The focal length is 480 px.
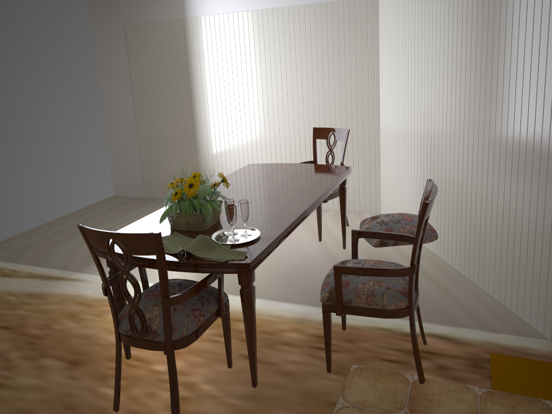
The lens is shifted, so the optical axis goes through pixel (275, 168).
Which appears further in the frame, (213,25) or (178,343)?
(213,25)

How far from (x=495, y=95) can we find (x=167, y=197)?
6.14 ft

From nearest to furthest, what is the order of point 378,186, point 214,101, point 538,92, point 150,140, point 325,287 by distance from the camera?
point 325,287
point 538,92
point 378,186
point 214,101
point 150,140

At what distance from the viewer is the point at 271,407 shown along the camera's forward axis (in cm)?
206

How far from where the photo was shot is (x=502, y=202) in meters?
2.69

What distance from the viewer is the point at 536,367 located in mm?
2208

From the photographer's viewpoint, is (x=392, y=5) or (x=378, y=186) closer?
(x=392, y=5)

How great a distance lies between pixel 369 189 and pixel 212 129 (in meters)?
1.75

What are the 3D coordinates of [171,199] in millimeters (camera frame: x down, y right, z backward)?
(135, -468, -2125)

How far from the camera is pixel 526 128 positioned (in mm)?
2443

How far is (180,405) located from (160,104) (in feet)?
12.0

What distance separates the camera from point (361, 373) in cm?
223

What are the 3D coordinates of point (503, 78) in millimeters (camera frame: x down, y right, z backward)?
(-491, 1233, -2585)

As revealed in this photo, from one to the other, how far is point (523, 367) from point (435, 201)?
1427mm

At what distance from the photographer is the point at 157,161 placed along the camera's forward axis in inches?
212

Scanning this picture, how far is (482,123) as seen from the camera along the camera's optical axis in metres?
2.81

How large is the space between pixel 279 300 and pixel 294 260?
24.0 inches

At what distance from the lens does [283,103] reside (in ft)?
15.3

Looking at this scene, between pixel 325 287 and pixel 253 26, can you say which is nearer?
pixel 325 287

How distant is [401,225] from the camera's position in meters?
2.46

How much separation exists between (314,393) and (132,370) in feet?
3.01

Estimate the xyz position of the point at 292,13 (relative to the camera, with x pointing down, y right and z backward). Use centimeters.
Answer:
(-144, 16, -442)

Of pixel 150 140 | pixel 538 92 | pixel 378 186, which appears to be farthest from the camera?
pixel 150 140
